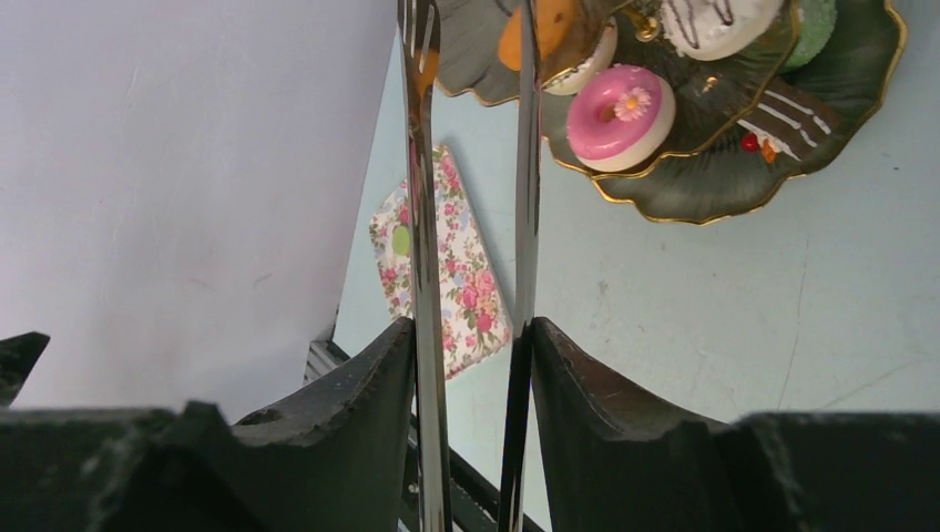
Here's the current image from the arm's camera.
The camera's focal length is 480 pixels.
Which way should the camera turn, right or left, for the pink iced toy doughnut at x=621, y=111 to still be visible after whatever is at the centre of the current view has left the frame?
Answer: right
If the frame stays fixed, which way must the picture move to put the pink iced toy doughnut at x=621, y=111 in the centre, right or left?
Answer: left
